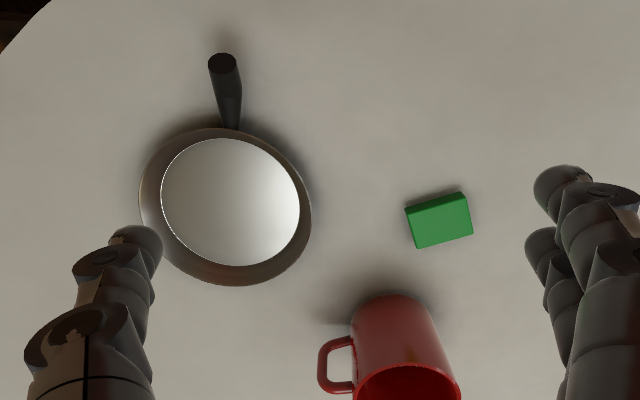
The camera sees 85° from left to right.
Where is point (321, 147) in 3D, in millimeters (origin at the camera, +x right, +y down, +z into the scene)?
(1, -50, 338)

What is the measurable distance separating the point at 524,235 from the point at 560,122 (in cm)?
11.7

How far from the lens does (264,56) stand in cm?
30.8

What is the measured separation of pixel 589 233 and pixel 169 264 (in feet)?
1.307

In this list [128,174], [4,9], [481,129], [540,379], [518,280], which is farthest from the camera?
[4,9]

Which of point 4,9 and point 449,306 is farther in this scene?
point 4,9

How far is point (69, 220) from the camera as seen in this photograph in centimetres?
38.0

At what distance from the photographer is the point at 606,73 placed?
303 mm

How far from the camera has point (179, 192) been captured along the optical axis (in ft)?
1.170

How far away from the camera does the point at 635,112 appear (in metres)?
0.314

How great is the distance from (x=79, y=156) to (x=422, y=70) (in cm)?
33.9

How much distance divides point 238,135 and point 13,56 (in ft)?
0.700

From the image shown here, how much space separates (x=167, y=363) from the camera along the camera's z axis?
0.459 metres

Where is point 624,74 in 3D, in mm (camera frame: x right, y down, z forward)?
(261, -108, 302)

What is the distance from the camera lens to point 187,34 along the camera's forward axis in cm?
30.3

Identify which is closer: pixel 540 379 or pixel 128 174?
pixel 128 174

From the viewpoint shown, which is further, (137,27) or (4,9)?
(4,9)

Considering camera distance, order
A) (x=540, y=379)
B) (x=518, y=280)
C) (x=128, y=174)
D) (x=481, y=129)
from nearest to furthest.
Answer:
(x=481, y=129)
(x=128, y=174)
(x=518, y=280)
(x=540, y=379)

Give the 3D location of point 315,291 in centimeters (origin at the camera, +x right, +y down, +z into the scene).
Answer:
(-0.5, 10.5, 40.5)

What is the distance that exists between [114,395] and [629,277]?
0.091 metres

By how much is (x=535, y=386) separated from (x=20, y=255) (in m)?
0.642

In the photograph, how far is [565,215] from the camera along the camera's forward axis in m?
0.096

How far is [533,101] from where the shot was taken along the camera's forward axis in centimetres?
31.4
